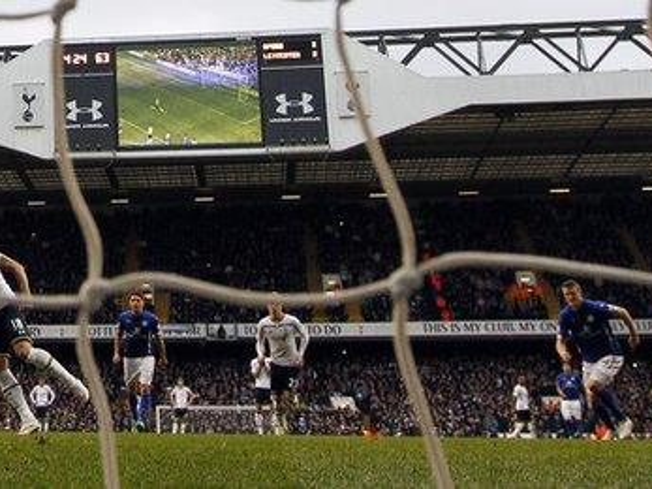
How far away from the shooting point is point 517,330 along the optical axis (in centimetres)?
2306

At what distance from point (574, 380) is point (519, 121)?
8.18 metres

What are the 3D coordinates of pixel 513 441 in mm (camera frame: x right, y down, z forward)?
(1543, 1616, 9135)

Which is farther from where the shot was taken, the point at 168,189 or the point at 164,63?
the point at 168,189

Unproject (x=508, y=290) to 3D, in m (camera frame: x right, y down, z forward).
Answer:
(3.96, 1.00, 24.17)

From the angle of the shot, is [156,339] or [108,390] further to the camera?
[108,390]

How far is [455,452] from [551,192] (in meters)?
19.7

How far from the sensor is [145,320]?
10613 mm

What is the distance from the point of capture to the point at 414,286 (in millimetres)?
2152

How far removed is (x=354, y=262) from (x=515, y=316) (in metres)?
4.11

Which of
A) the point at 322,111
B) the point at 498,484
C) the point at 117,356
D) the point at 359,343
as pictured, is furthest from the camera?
the point at 359,343

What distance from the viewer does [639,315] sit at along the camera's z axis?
23.0m

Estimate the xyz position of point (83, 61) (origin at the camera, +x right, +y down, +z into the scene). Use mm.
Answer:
(-4134, -3138, 19648)

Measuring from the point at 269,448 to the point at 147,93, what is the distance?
13.0 m

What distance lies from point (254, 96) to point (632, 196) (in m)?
10.9

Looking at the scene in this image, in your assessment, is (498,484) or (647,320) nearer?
(498,484)

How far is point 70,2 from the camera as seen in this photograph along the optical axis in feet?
8.53

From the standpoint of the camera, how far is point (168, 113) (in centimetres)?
2022

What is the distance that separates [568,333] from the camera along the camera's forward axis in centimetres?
841

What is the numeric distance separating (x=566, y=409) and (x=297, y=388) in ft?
32.4

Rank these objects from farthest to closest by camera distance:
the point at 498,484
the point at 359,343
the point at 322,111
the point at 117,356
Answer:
the point at 359,343 → the point at 322,111 → the point at 117,356 → the point at 498,484

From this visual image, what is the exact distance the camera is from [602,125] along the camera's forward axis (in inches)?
824

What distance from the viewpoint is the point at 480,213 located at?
86.7ft
